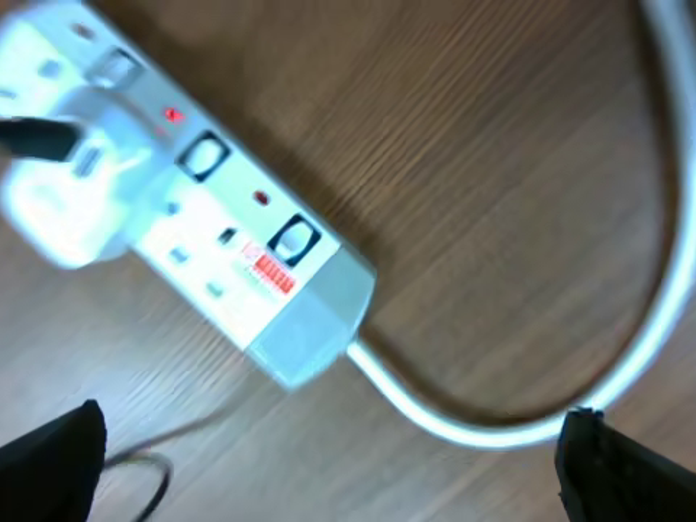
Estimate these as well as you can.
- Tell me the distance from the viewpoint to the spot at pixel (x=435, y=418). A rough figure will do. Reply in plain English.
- It's 9 inches away.
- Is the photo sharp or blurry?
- The photo is rather blurry.
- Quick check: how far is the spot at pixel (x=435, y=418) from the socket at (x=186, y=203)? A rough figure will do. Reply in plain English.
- Roughly 6 inches in a straight line.
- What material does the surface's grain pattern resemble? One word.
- Wood
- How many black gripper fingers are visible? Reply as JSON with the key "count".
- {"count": 2}
